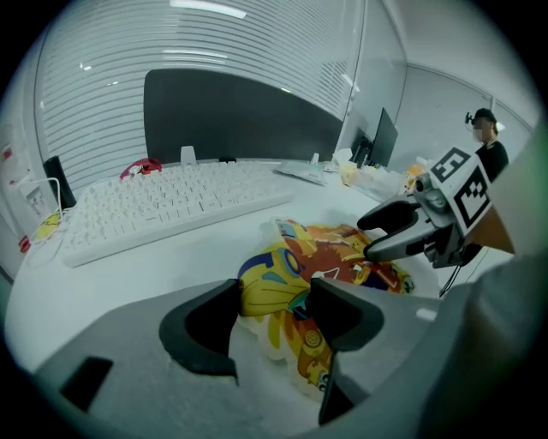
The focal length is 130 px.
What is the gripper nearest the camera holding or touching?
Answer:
A colourful, crinkled package
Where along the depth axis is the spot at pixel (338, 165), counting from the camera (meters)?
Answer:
About 0.555 m
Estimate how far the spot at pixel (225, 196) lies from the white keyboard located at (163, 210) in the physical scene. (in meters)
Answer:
About 0.082 m
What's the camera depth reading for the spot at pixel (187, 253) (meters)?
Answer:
About 0.123 m
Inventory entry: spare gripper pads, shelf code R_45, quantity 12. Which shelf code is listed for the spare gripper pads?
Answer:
The shelf code listed is R_45.
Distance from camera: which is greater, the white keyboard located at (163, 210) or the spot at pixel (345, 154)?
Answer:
The spot at pixel (345, 154)
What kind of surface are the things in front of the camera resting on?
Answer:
They are resting on a white desk.
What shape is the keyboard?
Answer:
A long rectangle
